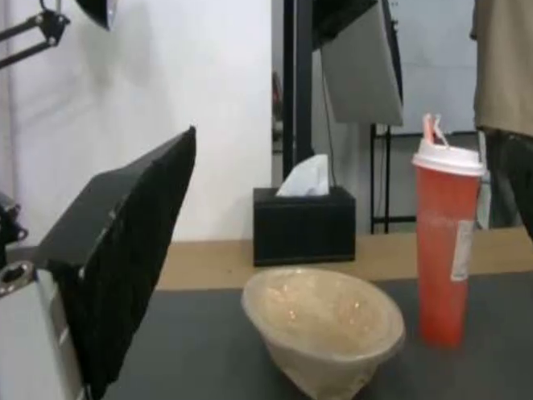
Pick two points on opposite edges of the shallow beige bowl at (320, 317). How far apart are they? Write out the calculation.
Real size ≈ 13.7 cm
Opposite edges: (276, 364), (358, 279)
Size in pixels = sqrt((358 - 276)^2 + (364 - 279)^2) = 118 px
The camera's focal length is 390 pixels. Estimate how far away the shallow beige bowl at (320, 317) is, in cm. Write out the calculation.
Distance = focal length * real size / size in pixels = 390 * 13.7 / 118 = 45.3 cm
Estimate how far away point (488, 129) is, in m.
1.44
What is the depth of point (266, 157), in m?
0.89
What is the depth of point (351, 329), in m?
0.47
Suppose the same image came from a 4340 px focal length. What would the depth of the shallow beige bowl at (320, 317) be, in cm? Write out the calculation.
Distance = focal length * real size / size in pixels = 4340 * 13.7 / 118 = 503.9 cm
